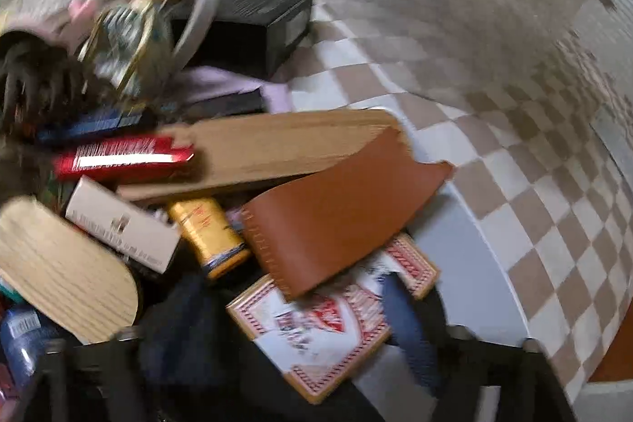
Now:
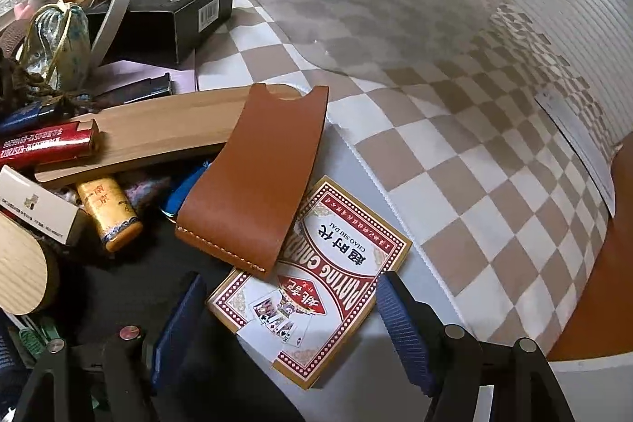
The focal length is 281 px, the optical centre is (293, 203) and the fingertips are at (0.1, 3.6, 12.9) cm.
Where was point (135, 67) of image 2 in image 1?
[220, 77]
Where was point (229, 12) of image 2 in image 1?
[309, 25]
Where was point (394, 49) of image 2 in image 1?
[467, 72]
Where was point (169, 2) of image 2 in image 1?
[257, 13]
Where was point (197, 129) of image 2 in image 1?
[306, 154]
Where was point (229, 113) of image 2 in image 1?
[336, 138]
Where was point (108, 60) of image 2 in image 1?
[190, 66]
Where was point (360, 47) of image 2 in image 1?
[439, 70]
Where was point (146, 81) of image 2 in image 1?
[237, 94]
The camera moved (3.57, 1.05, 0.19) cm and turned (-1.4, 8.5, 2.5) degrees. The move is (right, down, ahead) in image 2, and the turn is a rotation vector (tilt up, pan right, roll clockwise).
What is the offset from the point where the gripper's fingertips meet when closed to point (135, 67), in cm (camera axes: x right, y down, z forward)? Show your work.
In image 1: (220, 77)
Lens distortion: too large to triangulate
Estimated depth ~ 17.1 cm
Right of the camera ~ -12.1 cm
Down from the camera ~ -10.3 cm
Offset = (right, down, depth) - fingertips = (-12.1, -10.3, 17.1) - (0.1, 3.6, 12.9) = (-12.2, -13.9, 4.2) cm
Would closing now pinch that exact spot? no
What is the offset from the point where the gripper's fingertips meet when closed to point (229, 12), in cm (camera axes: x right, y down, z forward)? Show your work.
In image 1: (309, 25)
Lens distortion: too large to triangulate
Estimated depth ~ 21.4 cm
Right of the camera ~ -6.0 cm
Down from the camera ~ -17.9 cm
Offset = (right, down, depth) - fingertips = (-6.0, -17.9, 21.4) - (0.1, 3.6, 12.9) = (-6.1, -21.5, 8.5) cm
Would closing now pinch that exact spot? no
